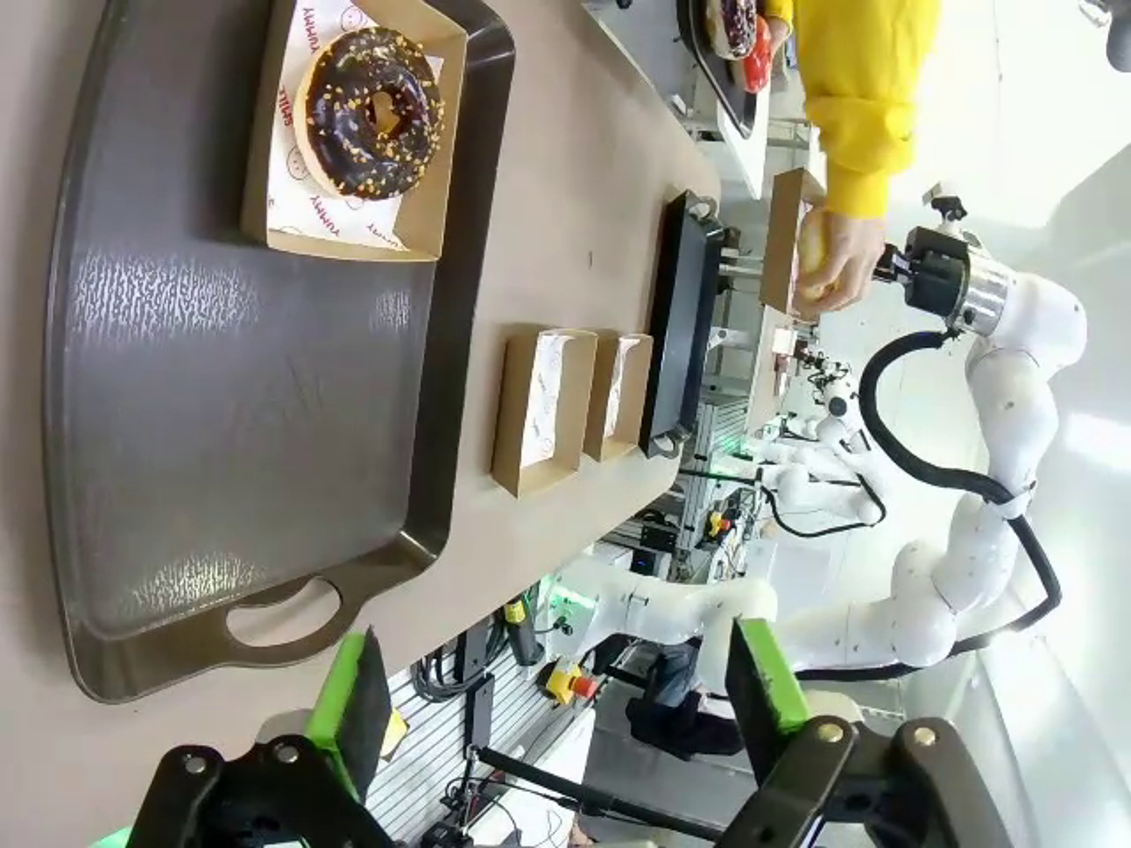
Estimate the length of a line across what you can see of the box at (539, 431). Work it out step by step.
Real size ≈ 15.1 cm
Edge pixels: (532, 492), (553, 329)
Size in the image = √((553 − 532)² + (492 − 329)²) = 164 px
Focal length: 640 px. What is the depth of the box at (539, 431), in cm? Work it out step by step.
Distance from the camera = focal length × real size ÷ size in the image = 640 × 15.1 ÷ 164 = 58.9 cm
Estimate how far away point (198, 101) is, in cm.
22.5
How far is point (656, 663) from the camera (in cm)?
352.0
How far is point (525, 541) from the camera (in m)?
0.64
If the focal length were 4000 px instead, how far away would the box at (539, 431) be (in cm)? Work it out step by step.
Distance from the camera = focal length × real size ÷ size in the image = 4000 × 15.1 ÷ 164 = 368.3 cm
